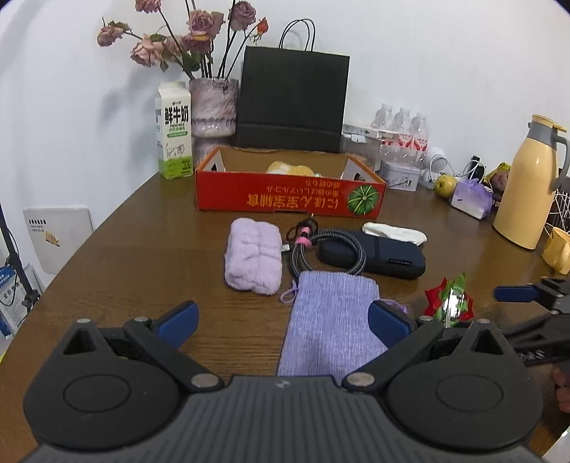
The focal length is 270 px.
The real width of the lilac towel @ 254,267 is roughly 0.057 m.
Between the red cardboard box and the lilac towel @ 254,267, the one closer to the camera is the lilac towel.
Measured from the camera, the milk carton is 0.501 m away.
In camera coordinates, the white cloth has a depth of 0.396 m.
